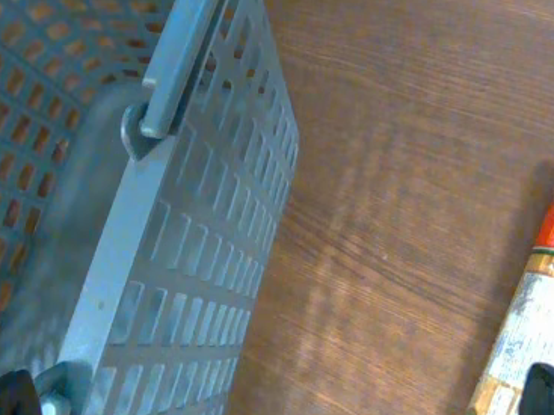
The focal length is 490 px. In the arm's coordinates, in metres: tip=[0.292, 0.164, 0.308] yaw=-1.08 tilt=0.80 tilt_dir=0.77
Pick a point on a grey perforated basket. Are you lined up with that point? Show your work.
Grey perforated basket: pixel (15, 248)
Where the gripper would land, going straight down: (393, 380)
Offset right in the picture ≈ -0.330 m
Offset up in the picture ≈ 0.114 m
Picture right, in the arm's axes = (cos(yaw), sin(yaw)) = (cos(-1.08), sin(-1.08)) = (0.471, -0.882)
Picture up, in the arm's axes = (-sin(yaw), cos(yaw)) = (0.882, 0.471)
Move = offset right × picture right + offset up × picture up = -0.330 × (0.471, -0.882) + 0.114 × (0.882, 0.471) = (-0.055, 0.345) m
Goal = tip + move = (0.292, 0.164) + (-0.055, 0.345) = (0.237, 0.509) m
Distance to move = √((-0.055)² + 0.345²) = 0.349 m
Lined up (within 0.02 m)? 0.349 ≥ 0.02, so no
